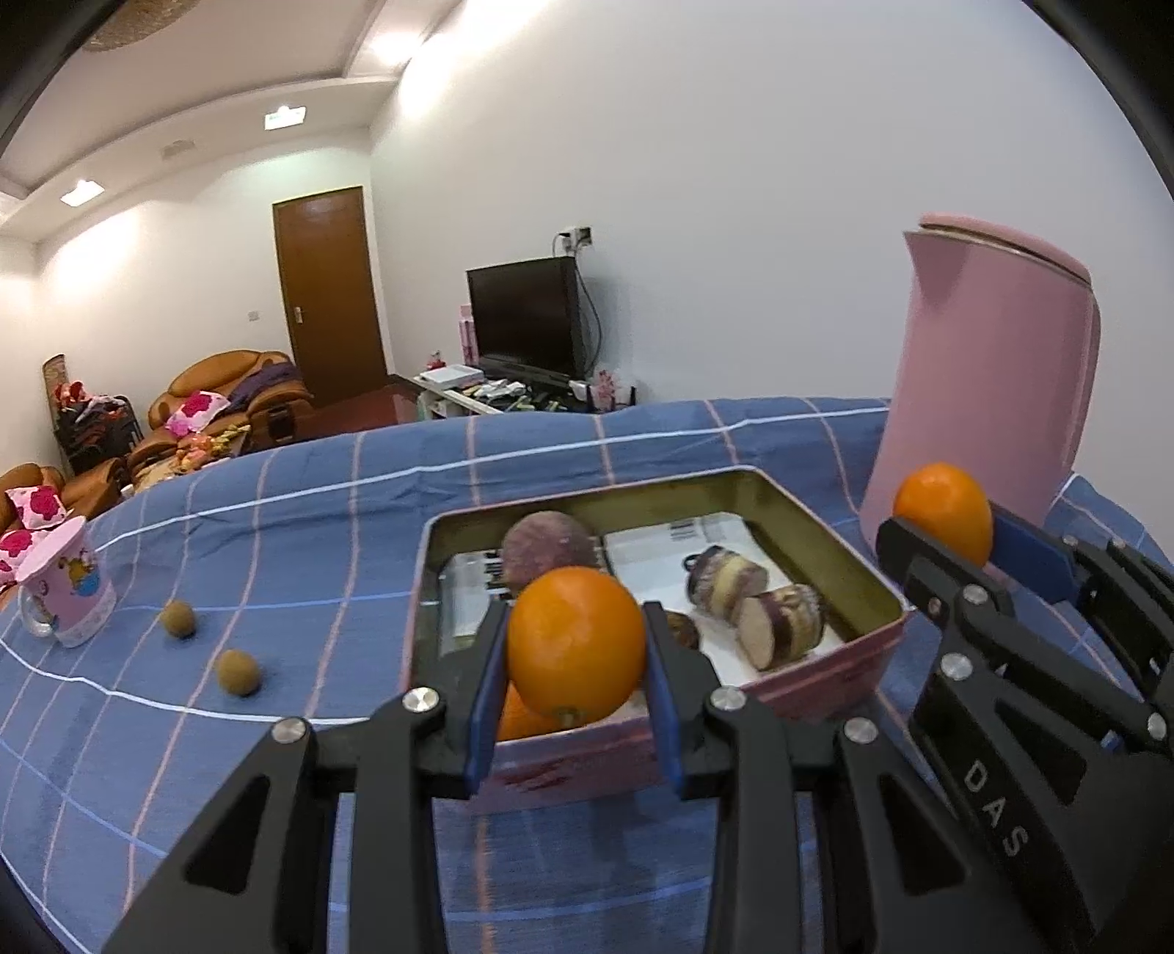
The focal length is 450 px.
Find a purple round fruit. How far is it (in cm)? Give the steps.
Position in the image: (544, 541)
Endpoints: (502, 562), (588, 531)
Span in pixels = √((588 − 502)² + (562 − 531)²) = 91 px
Real span ≈ 4.5 cm
Depth = focal length × real span / span in pixels = 450 × 4.5 / 91 = 22.3 cm
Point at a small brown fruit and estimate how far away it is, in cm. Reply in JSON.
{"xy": [238, 674], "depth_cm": 17.7}
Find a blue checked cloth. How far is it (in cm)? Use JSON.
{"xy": [291, 548], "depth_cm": 27.9}
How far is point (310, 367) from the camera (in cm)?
357.5
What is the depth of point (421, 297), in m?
2.931
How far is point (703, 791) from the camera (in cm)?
6.6
